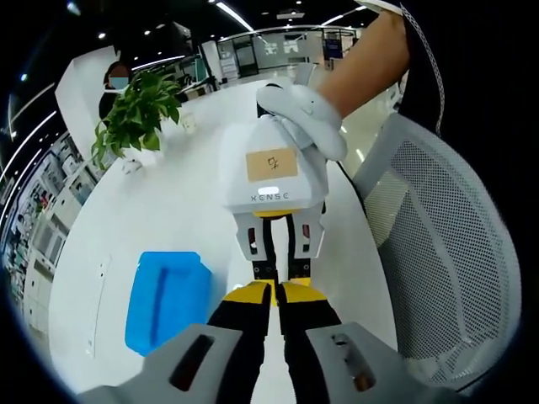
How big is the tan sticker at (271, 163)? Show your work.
Actual size ≈ 2.5 cm
Edge pixels: (246, 167), (296, 161)
Apparent size = √((296 - 246)² + (167 - 161)²) = 50 px
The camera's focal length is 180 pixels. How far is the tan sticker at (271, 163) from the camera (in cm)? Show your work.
Depth = focal length × actual size / apparent size = 180 × 2.5 / 50 = 9.0 cm
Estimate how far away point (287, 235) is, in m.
0.275
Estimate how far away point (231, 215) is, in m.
0.321
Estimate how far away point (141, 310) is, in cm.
18.0
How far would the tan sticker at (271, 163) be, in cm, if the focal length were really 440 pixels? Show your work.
Depth = focal length × actual size / apparent size = 440 × 2.5 / 50 = 22.0 cm
